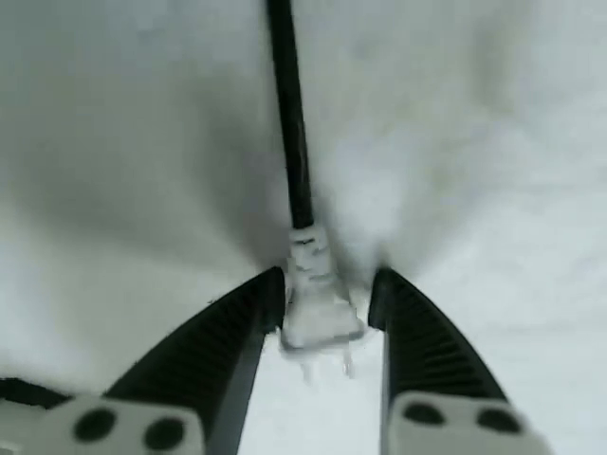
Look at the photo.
- closer to viewer the spot at (61, 308) vs the spot at (20, 133): The spot at (20, 133).
- distance to the white plug at (318, 307) minus distance to the spot at (303, 33): 31 millimeters.
- camera range to the worktop at (115, 142): 107 millimeters.
- farther from camera (the spot at (578, 204) vs the spot at (591, 394)): The spot at (591, 394).
- Euclidean the spot at (591, 394)–the white plug at (318, 307): 97 millimeters.
- camera depth of the spot at (196, 353): 93 millimeters.
- the spot at (492, 25) z-depth: 88 millimeters.
